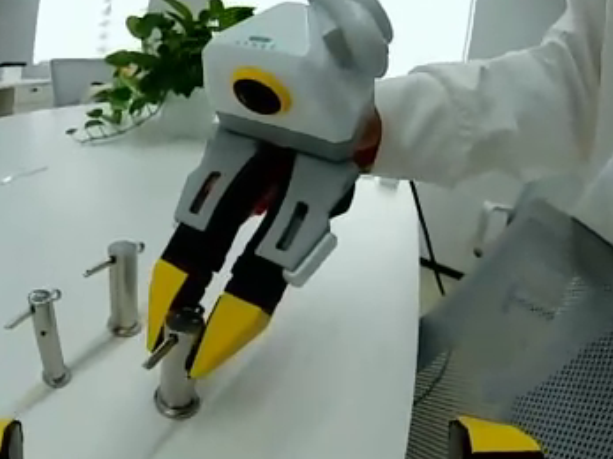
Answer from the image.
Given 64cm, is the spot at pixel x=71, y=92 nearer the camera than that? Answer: no
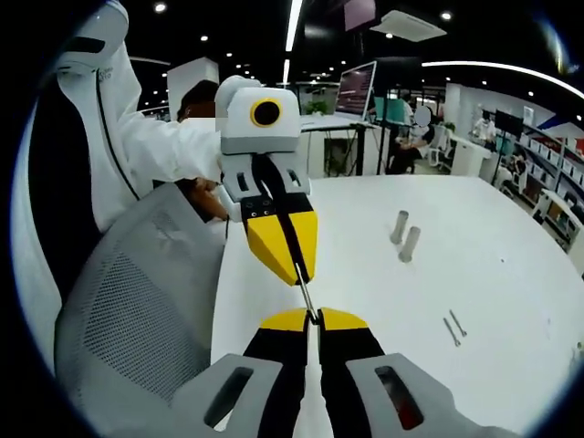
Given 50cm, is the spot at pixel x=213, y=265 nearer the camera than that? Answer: yes
